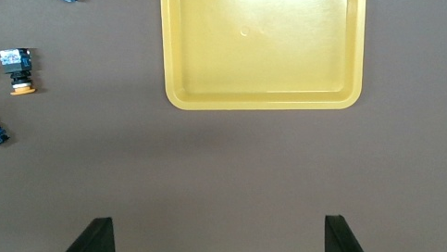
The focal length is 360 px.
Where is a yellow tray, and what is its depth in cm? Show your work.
Pixel: (263, 27)
Endpoints: (161, 29), (363, 26)
Size in the image = sqrt((363 - 161)^2 + (29 - 26)^2) = 202 px
Physical size: about 33.4 cm
Distance from the camera = focal length * physical size / size in the image = 360 * 33.4 / 202 = 59.5 cm
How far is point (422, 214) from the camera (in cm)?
66.9
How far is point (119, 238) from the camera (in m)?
0.704
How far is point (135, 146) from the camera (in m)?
0.666
